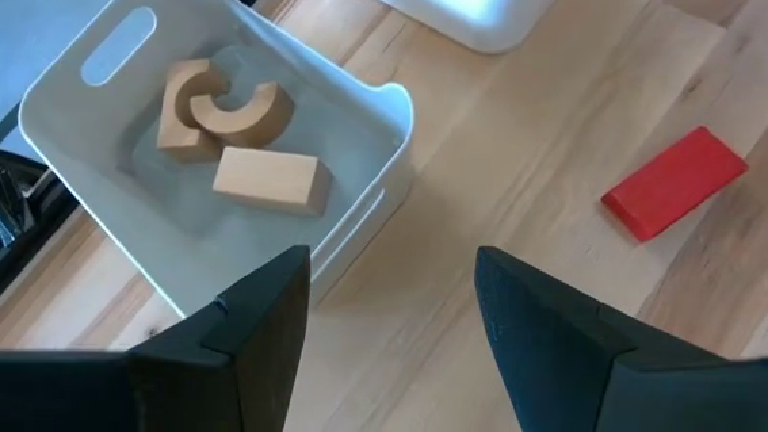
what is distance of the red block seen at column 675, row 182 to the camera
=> Close to 0.221m.
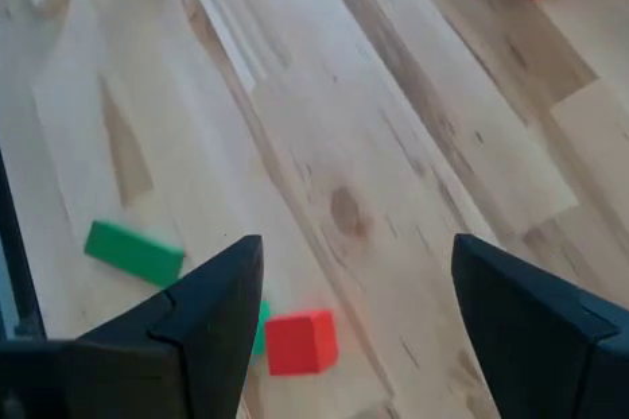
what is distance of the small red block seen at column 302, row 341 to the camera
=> Close to 0.226m.
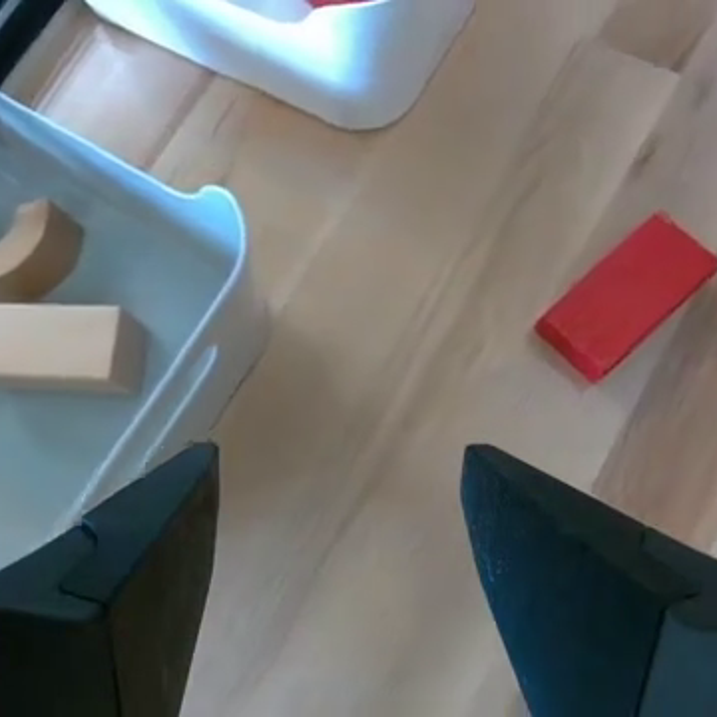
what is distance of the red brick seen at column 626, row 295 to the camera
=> Close to 0.233m.
